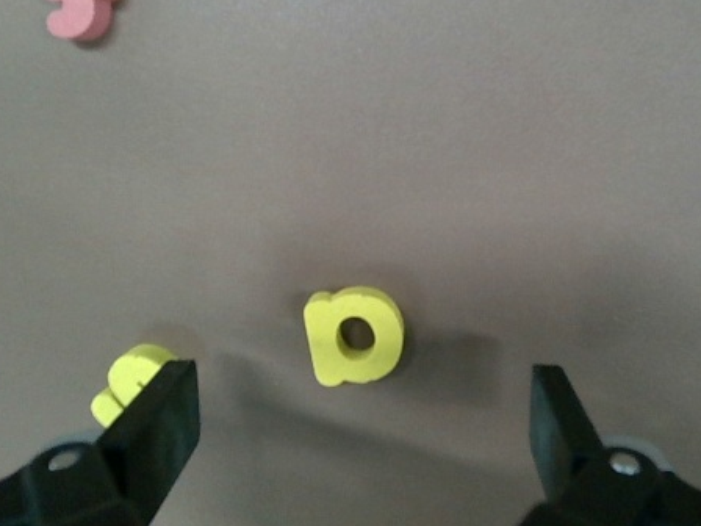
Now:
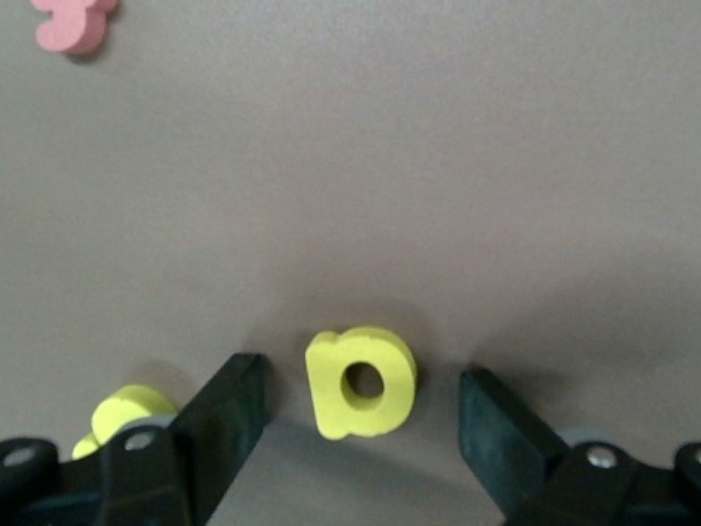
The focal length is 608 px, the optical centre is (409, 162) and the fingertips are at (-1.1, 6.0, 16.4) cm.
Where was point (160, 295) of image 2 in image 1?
[167, 262]
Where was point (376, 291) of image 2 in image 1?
[367, 255]
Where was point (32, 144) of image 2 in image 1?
[43, 125]
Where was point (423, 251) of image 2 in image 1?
[409, 218]
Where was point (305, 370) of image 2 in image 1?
[304, 325]
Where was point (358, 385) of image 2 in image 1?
[351, 338]
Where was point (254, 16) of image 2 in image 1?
[251, 5]
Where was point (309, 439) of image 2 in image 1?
[307, 386]
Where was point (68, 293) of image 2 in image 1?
[80, 263]
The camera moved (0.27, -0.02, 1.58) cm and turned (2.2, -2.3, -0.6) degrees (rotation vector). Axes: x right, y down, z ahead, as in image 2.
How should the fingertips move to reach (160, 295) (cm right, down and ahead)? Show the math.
In image 1: (167, 262)
Lens distortion: small
Without the rotation = (167, 262) rotated by (-2.2, 2.3, 0.6) degrees = (192, 282)
Shift in x = 192 − 160 = 32 px
Pixels from centre = 192 − 409 = -217 px
Depth = (focal length × move right − pixels from centre × move ahead) ÷ shift = (608 × 0.27 − (-217) × 1.58) ÷ 32 = (164.16 − (-342.86)) ÷ 32 = 507.02 ÷ 32 = 15.8 cm
Right of the camera = (x − centre x) × depth ÷ focal length = (160 − 409) × 15.8 ÷ 608 = -6.5 cm
Down from the camera = (y − centre y) × depth ÷ focal length = (295 − 162) × 15.8 ÷ 608 = 3.5 cm
From the fingertips = (right, down, depth) − fingertips = (-6.5, 3.5, 15.8) − (-1.1, 6.0, 16.4) = (-5.4, -2.5, -0.6) cm
Is that point where the fingertips would close? no
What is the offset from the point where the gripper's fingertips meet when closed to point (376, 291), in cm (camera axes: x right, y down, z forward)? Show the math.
In image 1: (367, 255)
Lens distortion: small
Without the rotation = (367, 255) rotated by (-2.2, 2.3, 0.6) degrees = (390, 279)
Shift in x = 390 − 376 = 14 px
Pixels from centre = 390 − 409 = -19 px
Depth = (focal length × move right − pixels from centre × move ahead) ÷ shift = (608 × 0.27 − (-19) × 1.58) ÷ 14 = (164.16 − (-30.02)) ÷ 14 = 194.18 ÷ 14 = 13.9 cm
Right of the camera = (x − centre x) × depth ÷ focal length = (376 − 409) × 13.9 ÷ 608 = -0.8 cm
Down from the camera = (y − centre y) × depth ÷ focal length = (291 − 162) × 13.9 ÷ 608 = 2.9 cm
From the fingertips = (right, down, depth) − fingertips = (-0.8, 2.9, 13.9) − (-1.1, 6.0, 16.4) = (0.3, -3.1, -2.5) cm
Is that point where the fingertips would close? no
